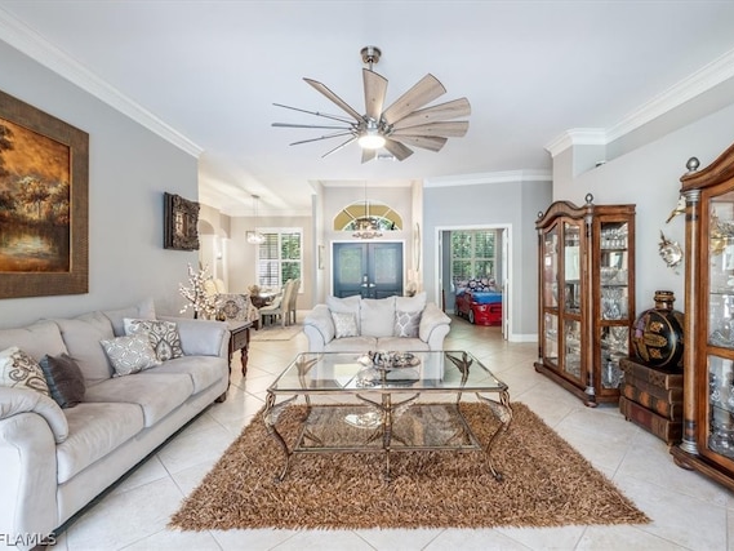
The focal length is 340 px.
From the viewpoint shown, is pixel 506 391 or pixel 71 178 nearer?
pixel 506 391

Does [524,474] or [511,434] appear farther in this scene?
[511,434]

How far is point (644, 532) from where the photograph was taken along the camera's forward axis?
64.3 inches

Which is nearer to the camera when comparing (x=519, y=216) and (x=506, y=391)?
(x=506, y=391)

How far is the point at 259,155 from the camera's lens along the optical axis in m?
4.88

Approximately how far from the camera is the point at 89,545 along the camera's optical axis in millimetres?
1650

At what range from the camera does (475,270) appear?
999 cm

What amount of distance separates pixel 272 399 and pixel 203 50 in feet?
8.20

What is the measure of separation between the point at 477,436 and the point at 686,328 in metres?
1.57

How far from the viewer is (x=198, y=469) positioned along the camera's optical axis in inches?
89.3

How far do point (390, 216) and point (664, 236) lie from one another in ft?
18.1

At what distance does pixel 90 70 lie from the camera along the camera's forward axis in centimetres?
280

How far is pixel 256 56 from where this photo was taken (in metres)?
2.57

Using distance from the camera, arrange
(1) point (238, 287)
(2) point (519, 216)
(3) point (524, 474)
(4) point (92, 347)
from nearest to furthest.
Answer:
1. (3) point (524, 474)
2. (4) point (92, 347)
3. (2) point (519, 216)
4. (1) point (238, 287)

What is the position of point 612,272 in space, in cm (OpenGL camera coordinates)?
(240, 2, -325)

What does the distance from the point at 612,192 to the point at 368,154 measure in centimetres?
260

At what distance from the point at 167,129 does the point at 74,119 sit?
3.71ft

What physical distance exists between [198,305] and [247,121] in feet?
6.94

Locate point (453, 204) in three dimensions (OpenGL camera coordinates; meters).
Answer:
(1.57, 1.28, -6.10)

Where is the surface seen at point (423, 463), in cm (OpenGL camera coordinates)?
(38, -123, -221)

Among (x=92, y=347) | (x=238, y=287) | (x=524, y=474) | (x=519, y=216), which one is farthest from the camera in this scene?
(x=238, y=287)

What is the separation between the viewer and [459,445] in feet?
7.21

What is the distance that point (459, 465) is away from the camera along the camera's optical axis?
7.17 ft
